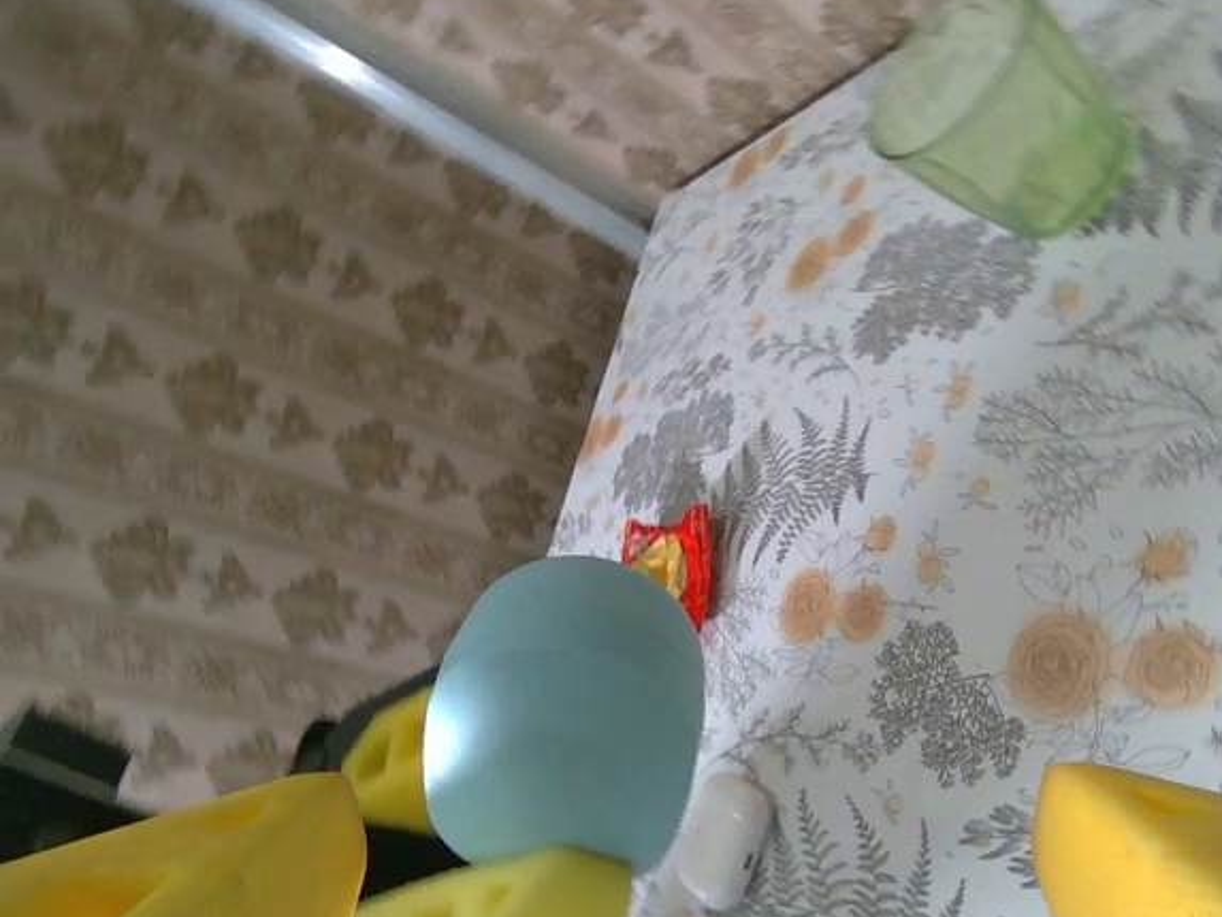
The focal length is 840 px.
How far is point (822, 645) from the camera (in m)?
0.417
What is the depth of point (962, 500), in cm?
37.5
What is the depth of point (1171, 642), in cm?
27.9
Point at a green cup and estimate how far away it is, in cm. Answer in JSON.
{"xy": [992, 109], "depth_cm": 31.7}
